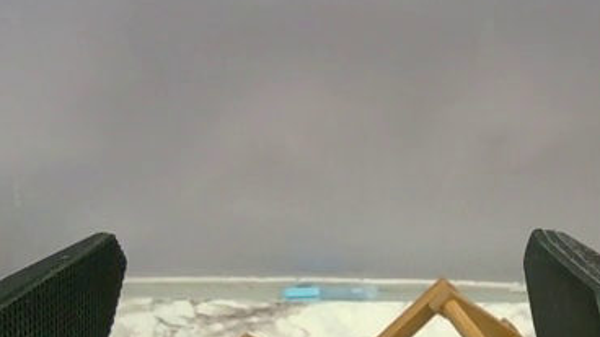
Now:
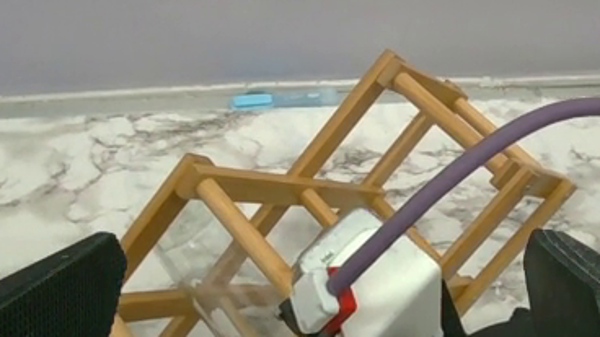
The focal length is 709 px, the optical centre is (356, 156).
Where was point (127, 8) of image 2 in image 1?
[203, 205]
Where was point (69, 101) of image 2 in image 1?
[139, 284]
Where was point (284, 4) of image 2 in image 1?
[337, 207]
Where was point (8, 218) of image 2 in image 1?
out of view
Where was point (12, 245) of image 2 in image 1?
out of view
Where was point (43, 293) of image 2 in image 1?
on the gripper
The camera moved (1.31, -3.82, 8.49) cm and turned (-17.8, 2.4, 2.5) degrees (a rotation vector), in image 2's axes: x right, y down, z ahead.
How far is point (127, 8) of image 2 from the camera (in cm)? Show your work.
Match in image 1: (203, 205)
Lens distortion: small
Corrected for the turn = (203, 205) rotated by (17.8, -2.4, -2.5) degrees = (164, -12)
Shift in x = 164 − 127 = 37 px
Pixels from centre = 164 − 356 = -192 px
Depth = (focal length × move right − pixels from centre × move ahead) ÷ shift = (709 × 1.31 − (-192) × 8.49) ÷ 37 = (928.79 − (-1630.08)) ÷ 37 = 2558.87 ÷ 37 = 69.2 cm
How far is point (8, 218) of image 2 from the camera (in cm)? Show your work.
Match in image 1: out of view, so can't triangulate
Depth ≈ 63.9 cm
